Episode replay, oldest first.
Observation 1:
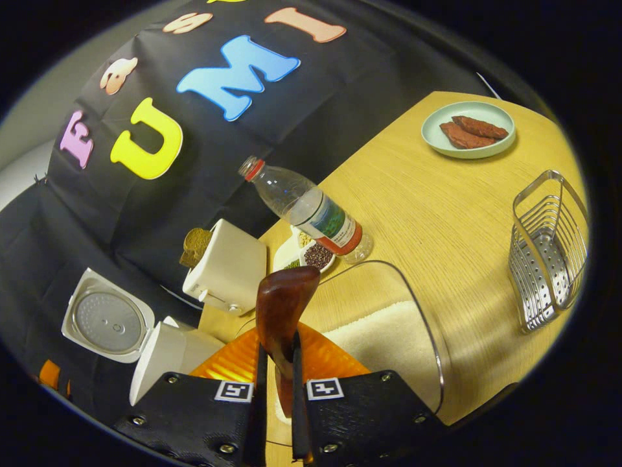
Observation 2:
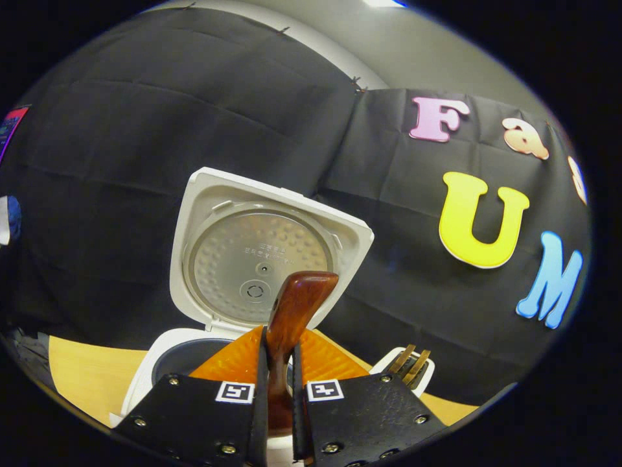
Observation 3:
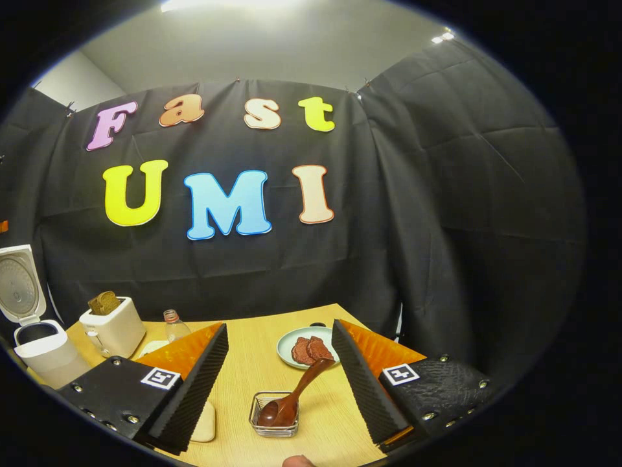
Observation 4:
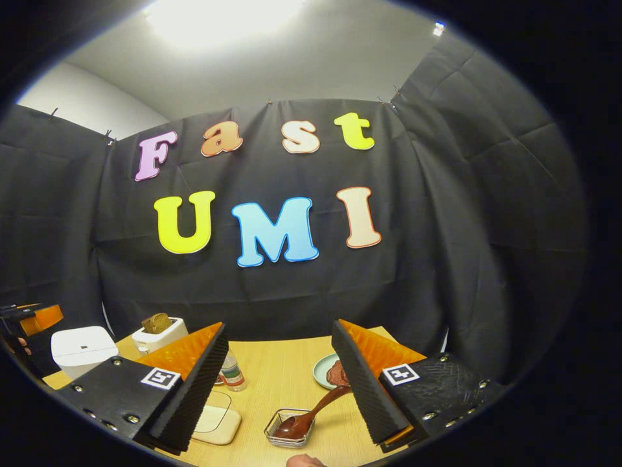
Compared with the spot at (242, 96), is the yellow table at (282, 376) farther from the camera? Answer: No
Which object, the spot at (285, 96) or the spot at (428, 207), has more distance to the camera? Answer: spot at (285, 96)
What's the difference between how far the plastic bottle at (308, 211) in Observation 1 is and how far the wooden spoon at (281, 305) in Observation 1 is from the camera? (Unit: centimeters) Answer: 16.4
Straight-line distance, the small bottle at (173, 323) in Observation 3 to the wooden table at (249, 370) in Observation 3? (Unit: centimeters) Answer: 23.6
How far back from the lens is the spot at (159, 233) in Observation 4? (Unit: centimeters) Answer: 83.0
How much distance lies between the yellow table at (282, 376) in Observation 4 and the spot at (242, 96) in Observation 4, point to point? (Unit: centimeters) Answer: 320.6
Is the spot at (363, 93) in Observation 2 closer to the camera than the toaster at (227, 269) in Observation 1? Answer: No
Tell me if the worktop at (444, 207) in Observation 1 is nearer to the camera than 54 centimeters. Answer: Yes
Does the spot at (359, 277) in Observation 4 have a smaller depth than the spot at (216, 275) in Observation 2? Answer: No
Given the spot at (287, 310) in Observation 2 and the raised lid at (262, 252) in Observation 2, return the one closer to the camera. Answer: spot at (287, 310) in Observation 2
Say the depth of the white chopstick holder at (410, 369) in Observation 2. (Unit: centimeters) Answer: 26.6
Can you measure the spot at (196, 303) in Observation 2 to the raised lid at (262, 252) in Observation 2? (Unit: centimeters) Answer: 13.2
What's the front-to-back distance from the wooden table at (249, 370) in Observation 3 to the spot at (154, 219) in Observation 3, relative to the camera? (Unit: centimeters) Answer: 29.7
